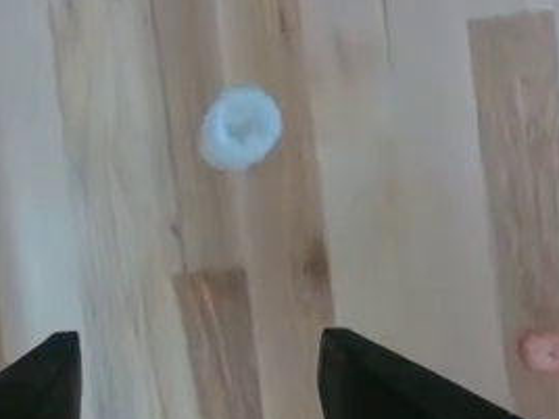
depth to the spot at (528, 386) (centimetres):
38.9
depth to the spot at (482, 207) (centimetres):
38.8
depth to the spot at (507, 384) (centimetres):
38.7
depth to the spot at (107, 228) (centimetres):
34.6
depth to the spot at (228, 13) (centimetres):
36.4
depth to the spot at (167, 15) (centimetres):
35.7
